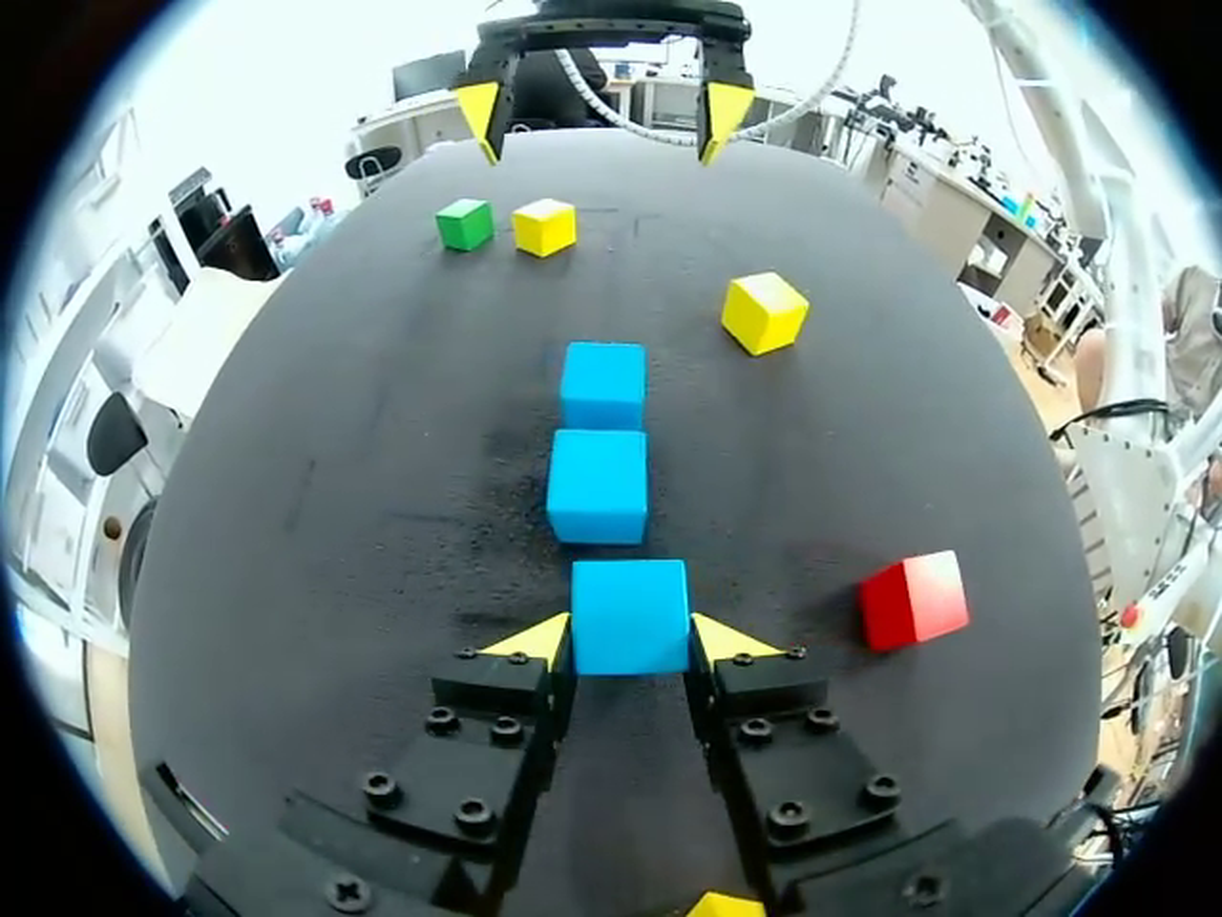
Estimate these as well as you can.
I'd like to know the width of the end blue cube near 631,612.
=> 1.2 inches, roughly.
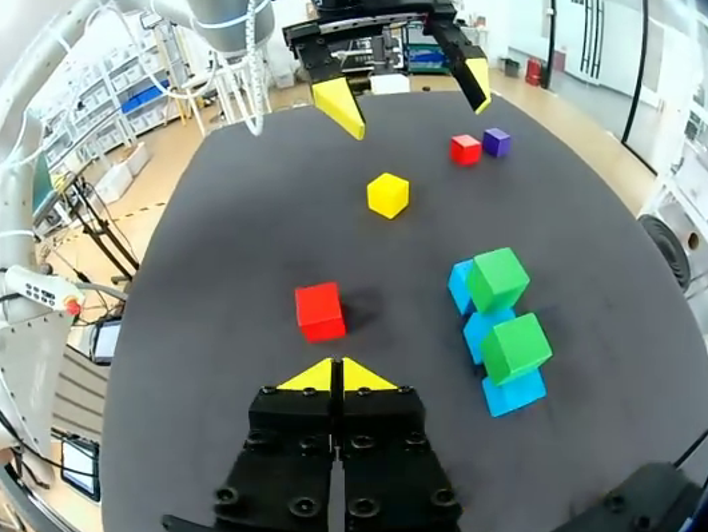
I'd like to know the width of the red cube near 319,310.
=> 1.2 inches, roughly.
